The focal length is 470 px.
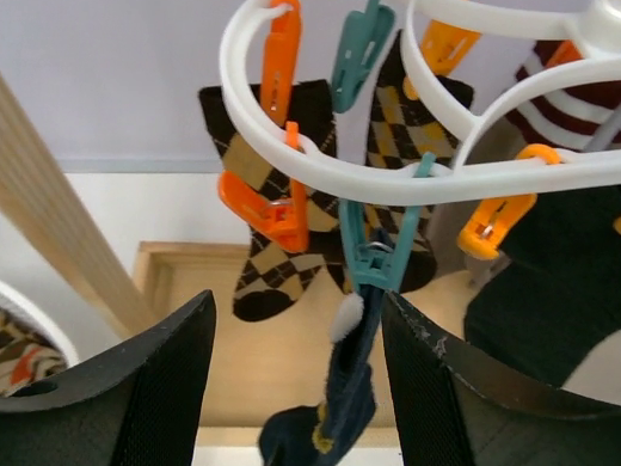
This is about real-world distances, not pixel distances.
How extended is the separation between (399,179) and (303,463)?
8.45 inches

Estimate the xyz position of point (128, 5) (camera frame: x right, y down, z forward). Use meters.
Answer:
(-0.198, -0.247, 0.503)

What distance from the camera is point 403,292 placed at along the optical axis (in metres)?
0.40

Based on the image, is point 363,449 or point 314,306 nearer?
point 363,449

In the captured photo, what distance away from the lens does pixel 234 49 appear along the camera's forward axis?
0.592 ft

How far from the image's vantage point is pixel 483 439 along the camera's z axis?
66mm

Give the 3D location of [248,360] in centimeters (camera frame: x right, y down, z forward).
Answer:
(-7.7, 15.8, 58.1)

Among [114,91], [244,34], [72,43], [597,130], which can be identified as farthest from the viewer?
[114,91]

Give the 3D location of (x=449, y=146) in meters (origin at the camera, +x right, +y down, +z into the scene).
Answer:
(0.082, -0.051, 0.275)

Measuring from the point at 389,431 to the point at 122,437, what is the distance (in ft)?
1.60

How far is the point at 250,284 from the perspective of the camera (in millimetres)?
439

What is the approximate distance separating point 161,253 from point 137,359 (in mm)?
529

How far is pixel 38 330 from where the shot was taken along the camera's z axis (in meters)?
0.54

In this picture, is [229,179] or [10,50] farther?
[10,50]

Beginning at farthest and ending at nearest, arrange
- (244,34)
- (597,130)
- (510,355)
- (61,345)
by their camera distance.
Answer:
1. (61,345)
2. (510,355)
3. (597,130)
4. (244,34)

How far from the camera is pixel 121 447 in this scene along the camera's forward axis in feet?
0.24

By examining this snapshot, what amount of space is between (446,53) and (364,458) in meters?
0.46

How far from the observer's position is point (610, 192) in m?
0.22

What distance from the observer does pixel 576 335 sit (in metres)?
0.28

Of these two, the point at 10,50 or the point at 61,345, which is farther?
the point at 10,50

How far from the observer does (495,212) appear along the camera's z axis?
0.19 meters

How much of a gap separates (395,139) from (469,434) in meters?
0.26

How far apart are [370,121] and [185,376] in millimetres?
259
